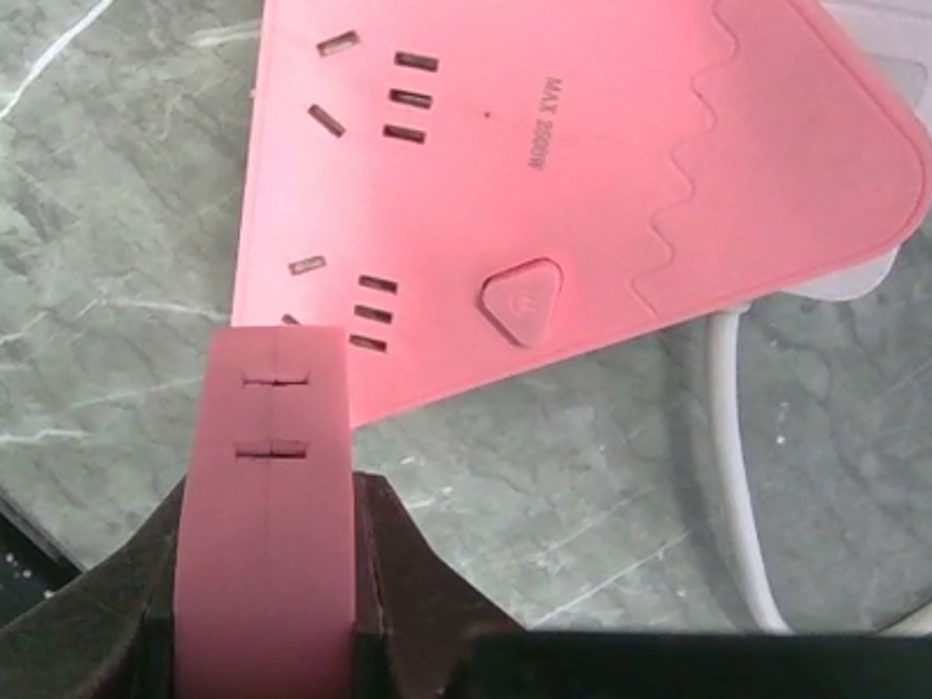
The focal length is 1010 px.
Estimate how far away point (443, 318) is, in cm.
19.1
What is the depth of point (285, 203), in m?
0.190
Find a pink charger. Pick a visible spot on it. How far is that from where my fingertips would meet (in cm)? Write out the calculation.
Where the fingertips would meet: at (293, 493), depth ≈ 14.9 cm
Pink charger: at (585, 138), depth ≈ 17.2 cm
Ahead = object depth - fingertip depth = 17.2 - 14.9 = 2.3 cm
Right of the fingertips ≈ 4.9 cm
Down from the fingertips ≈ -5.7 cm
Distance = √(ahead² + right² + down²) = √(2.3² + 4.9² + (-5.7)²) = 7.9 cm
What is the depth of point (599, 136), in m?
0.171
